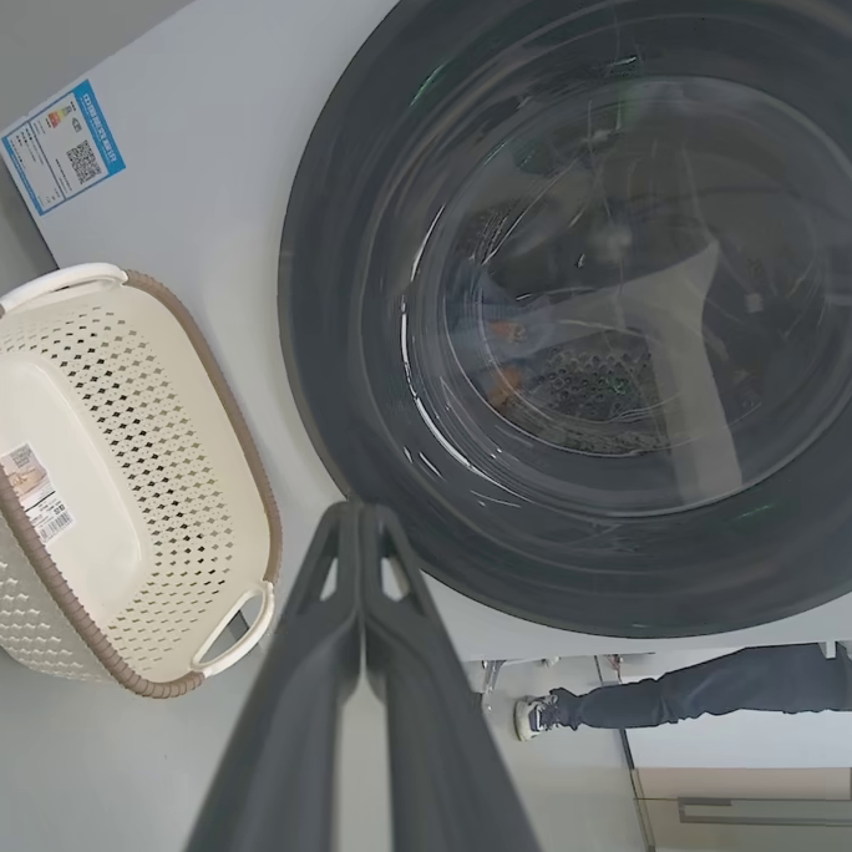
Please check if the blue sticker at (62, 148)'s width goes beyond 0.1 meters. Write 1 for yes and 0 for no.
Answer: 0
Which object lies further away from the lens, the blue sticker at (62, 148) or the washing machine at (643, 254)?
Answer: The blue sticker is farther.
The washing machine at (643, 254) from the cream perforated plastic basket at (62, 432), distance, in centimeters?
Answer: My estimate is 44.5 centimeters.
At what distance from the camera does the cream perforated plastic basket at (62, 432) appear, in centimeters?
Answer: Depth: 48.9 centimeters.
